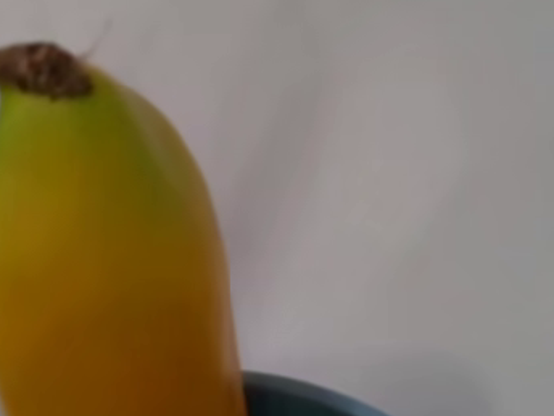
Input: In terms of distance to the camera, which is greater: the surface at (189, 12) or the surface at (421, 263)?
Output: The surface at (189, 12).
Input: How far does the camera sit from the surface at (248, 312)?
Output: 266 mm.
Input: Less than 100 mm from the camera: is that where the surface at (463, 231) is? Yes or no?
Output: No.
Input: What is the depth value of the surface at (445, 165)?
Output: 264 mm.
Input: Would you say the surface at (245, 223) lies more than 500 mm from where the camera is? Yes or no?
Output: No.
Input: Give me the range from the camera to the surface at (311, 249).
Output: 267 mm.
